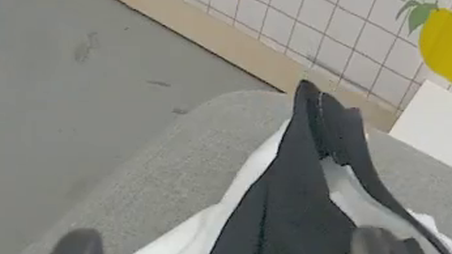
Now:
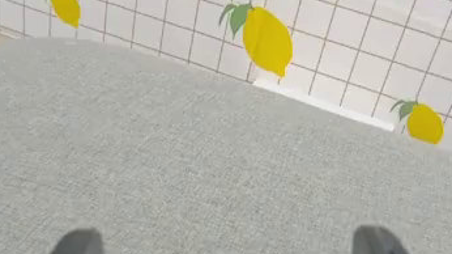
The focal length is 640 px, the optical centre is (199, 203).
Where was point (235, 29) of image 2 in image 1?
[413, 27]
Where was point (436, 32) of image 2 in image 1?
out of view
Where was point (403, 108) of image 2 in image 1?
out of view
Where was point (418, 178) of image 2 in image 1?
out of view
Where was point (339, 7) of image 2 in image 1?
out of view
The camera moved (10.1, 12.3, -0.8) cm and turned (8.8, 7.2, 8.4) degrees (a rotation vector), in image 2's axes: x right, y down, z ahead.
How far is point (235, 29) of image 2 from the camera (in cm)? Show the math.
Same point in image 1: (413, 27)
Lens distortion: small
Without the rotation = (413, 27) rotated by (-8.8, -7.2, -8.4) degrees = (303, 111)
Disparity in y = 111 - 29 = 82 px
Pixels from centre = 111 - 203 = -92 px
Depth = (focal length * move down - pixels from centre * move ahead) / disparity = (640 * 12.3 - (-92) * (-0.8)) / 82 = (7872 - 73.6) / 82 = 7798.4 / 82 = 95.1 cm
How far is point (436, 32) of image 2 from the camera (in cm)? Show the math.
Same point in image 1: out of view, so can't triangulate
Estimated depth: about 86.2 cm
